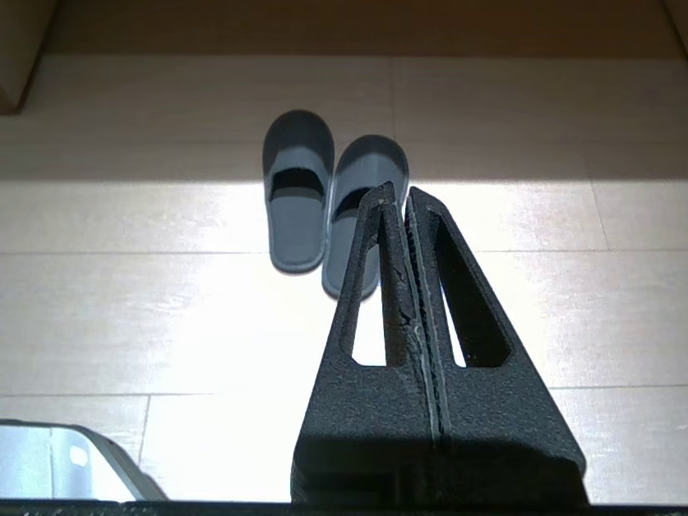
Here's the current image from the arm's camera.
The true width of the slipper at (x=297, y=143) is 9.5 cm.
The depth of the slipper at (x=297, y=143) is 77.4 cm.
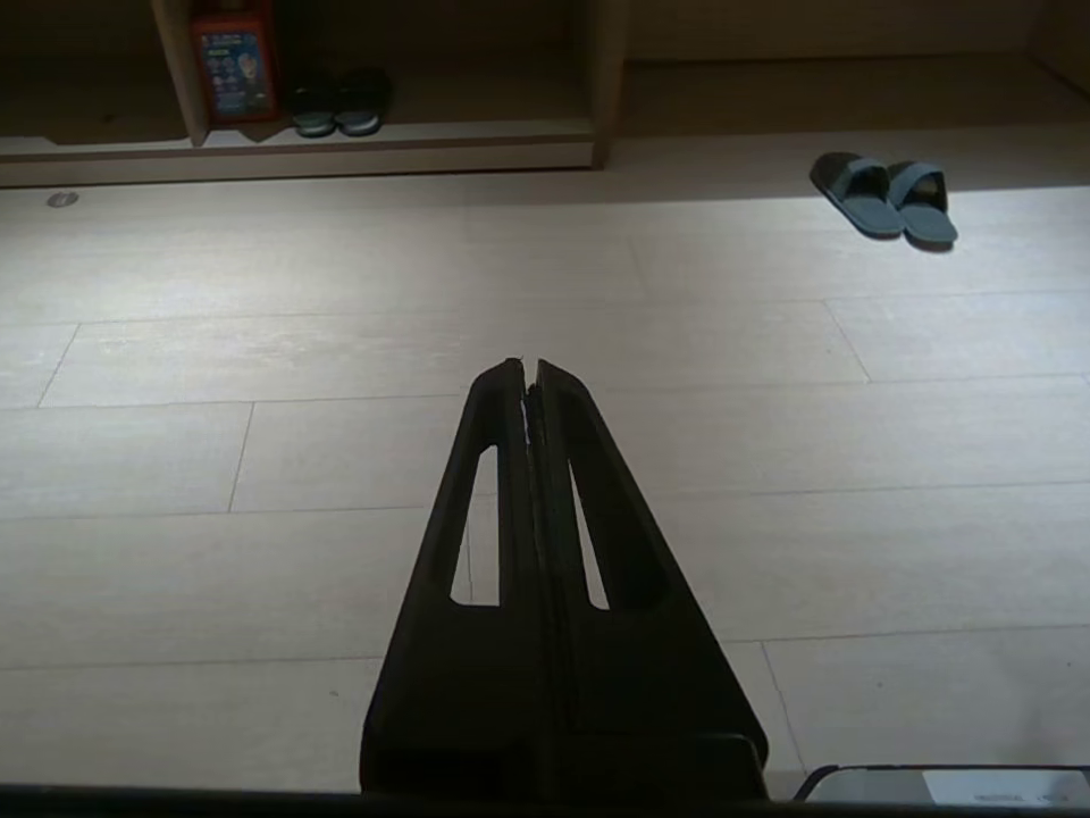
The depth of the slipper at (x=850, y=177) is 137.8 cm.
